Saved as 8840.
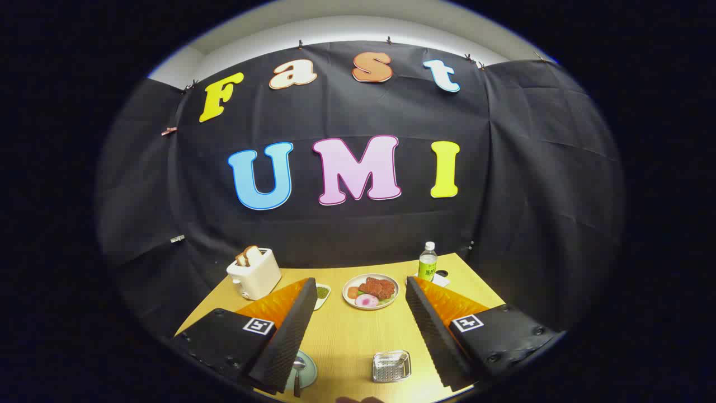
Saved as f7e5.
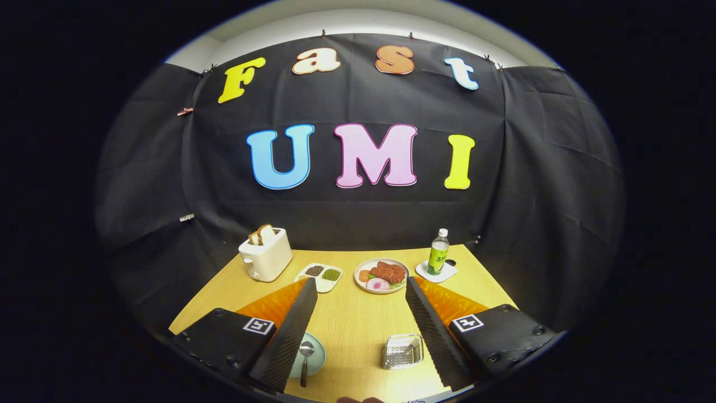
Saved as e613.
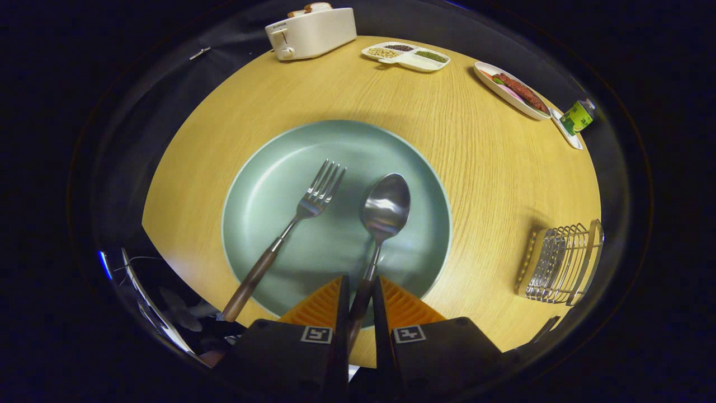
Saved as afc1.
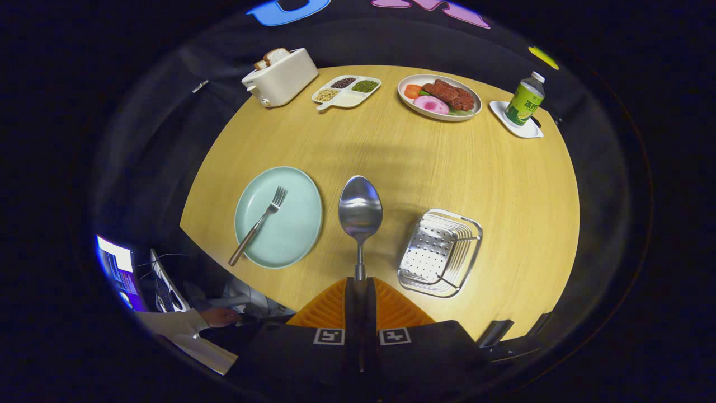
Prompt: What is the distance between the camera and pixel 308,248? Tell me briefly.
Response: Maybe 27.5 centimeters.

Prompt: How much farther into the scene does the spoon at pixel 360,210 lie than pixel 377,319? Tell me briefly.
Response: Something like 7.3 centimeters.

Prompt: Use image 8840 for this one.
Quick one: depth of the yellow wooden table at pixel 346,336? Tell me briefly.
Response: That's 39.9 centimeters.

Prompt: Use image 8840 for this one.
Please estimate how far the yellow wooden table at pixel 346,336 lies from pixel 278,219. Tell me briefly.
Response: Looks like 63.2 centimeters.

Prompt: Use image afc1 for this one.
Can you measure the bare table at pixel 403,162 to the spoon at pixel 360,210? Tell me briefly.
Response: Estimated: 19.9 centimeters.

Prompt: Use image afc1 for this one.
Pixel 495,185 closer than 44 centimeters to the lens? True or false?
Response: true

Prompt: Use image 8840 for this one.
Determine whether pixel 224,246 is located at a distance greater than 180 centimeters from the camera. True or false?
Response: false

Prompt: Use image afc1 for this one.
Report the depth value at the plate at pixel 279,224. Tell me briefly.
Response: Somewhere near 31.9 centimeters.

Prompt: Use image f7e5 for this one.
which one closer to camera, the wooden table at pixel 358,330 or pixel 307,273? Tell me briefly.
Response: The nearer one is the wooden table at pixel 358,330.

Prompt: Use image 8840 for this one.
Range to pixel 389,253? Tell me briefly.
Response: Pixel 389,253 sits about 88.2 centimeters away.

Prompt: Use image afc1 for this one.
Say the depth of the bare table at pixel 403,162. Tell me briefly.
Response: Estimated at 31.1 centimeters.

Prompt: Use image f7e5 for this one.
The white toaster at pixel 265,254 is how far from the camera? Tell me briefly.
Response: About 57.3 centimeters.

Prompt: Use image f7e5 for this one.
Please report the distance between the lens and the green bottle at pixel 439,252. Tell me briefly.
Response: About 56.6 centimeters from the camera.

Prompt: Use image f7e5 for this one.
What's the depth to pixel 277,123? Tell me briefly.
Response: About 69.2 centimeters.

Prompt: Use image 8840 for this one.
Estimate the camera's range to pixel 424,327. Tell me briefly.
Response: Depth: 8.5 centimeters.

